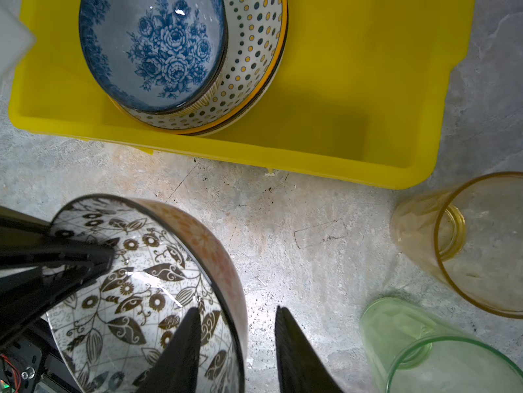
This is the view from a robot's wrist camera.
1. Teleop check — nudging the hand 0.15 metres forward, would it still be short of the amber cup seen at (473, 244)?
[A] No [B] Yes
[A] No
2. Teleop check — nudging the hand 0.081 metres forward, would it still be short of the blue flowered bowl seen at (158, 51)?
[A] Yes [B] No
[A] Yes
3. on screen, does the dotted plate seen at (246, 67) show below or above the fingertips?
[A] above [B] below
[A] above
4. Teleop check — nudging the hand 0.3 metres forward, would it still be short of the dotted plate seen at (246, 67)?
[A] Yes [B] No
[B] No
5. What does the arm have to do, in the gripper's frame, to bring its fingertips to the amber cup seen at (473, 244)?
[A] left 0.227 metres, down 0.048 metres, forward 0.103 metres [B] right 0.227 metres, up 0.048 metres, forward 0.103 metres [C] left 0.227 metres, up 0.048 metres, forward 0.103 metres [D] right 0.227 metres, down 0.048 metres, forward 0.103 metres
[D] right 0.227 metres, down 0.048 metres, forward 0.103 metres
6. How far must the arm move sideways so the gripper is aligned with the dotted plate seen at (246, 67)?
Right 0.013 metres.
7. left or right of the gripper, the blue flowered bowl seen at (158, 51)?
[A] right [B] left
[B] left
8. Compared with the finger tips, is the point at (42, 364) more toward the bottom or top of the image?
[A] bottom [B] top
[A] bottom
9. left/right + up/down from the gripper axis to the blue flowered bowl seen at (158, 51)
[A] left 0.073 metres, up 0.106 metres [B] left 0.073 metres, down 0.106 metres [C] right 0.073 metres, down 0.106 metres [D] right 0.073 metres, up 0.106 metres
[A] left 0.073 metres, up 0.106 metres
